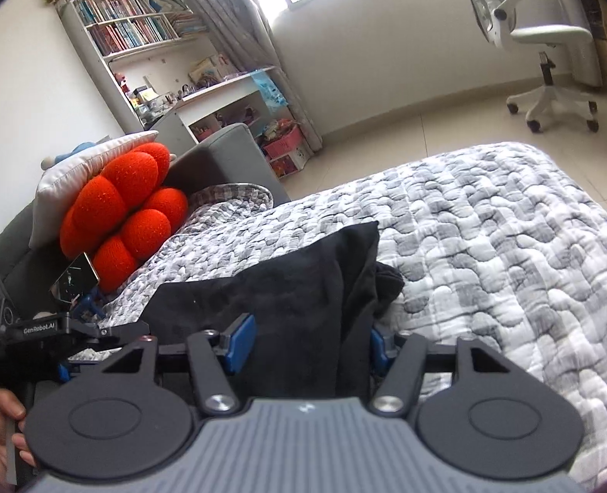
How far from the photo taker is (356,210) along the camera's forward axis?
0.271m

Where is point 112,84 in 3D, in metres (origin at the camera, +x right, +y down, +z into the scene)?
(-0.974, -0.834, 1.042)

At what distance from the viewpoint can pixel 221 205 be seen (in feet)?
2.076

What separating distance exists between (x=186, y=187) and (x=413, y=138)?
1.291 m

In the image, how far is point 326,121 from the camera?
2.013m

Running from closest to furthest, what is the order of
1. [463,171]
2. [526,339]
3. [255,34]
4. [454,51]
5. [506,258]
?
[526,339], [506,258], [463,171], [454,51], [255,34]

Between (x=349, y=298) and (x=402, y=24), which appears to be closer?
(x=349, y=298)

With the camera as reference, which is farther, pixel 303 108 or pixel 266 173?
pixel 303 108

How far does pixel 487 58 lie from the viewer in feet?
4.218

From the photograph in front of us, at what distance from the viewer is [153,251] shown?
21.72 inches

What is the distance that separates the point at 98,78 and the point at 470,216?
1.695m

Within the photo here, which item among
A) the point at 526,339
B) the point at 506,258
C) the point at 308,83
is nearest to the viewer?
the point at 526,339

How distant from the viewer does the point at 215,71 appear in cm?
163.5

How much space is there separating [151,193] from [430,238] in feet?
2.117

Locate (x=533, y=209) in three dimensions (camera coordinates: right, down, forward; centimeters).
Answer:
(16.4, -2.7, 15.5)

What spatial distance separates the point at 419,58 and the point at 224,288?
1.982m

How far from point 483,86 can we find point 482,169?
189.6 cm

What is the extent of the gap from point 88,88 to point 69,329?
1534mm

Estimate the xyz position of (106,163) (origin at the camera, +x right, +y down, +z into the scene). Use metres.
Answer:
(-0.495, -0.211, 0.576)

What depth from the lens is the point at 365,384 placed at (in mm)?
114

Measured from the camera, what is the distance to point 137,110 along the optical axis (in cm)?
116.2

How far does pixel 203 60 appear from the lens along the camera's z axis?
64.23 inches

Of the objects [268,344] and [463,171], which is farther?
[463,171]
